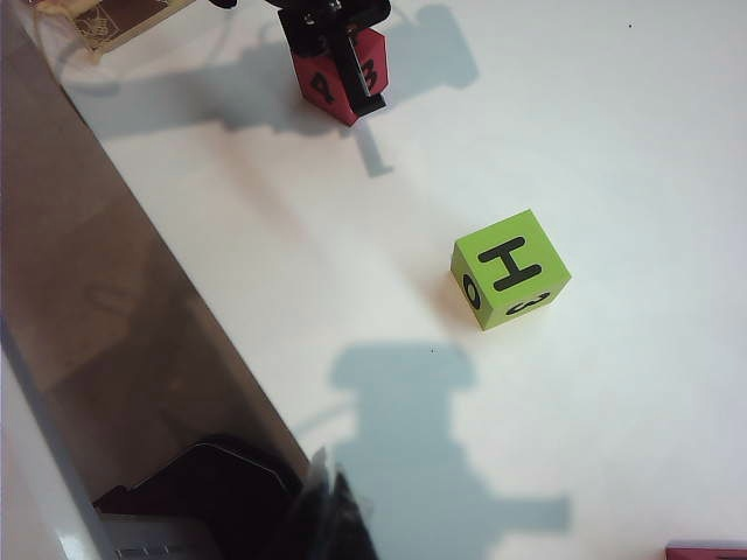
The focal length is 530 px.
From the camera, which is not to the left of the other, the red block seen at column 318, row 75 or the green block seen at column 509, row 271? the green block
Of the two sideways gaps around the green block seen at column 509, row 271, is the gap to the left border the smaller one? no
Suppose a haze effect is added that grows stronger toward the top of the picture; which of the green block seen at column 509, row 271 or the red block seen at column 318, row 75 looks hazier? the red block
